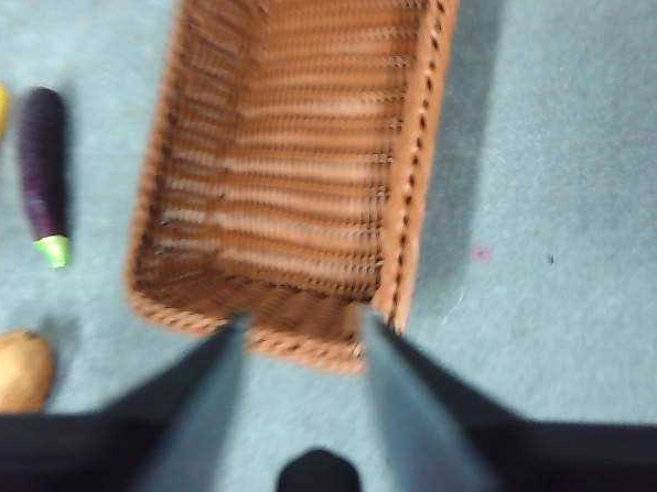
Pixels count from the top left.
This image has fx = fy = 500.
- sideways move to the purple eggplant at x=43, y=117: 23.8 cm left
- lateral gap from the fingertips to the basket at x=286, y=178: 1.8 cm left
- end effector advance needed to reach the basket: 21.2 cm
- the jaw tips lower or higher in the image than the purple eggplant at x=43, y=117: lower
